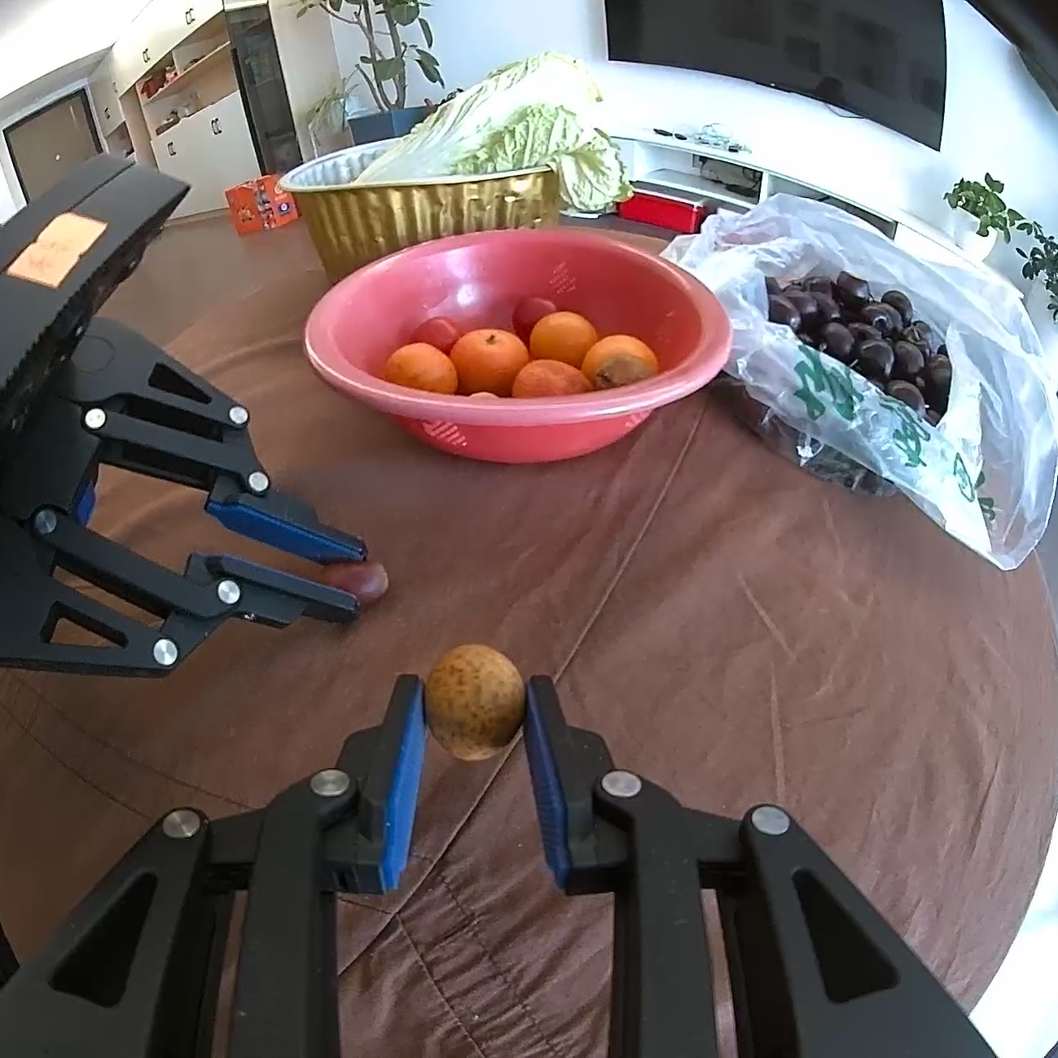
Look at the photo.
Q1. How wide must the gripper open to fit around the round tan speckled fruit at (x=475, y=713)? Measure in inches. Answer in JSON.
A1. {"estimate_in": 0.9}

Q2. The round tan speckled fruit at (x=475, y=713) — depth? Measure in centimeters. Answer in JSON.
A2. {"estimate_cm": 10.6}

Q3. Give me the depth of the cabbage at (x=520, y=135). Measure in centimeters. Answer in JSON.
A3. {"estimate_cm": 22.2}

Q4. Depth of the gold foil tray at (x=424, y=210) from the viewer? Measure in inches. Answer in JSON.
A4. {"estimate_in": 10.4}

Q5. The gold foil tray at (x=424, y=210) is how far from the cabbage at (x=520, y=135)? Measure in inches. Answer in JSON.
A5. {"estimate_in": 3.2}

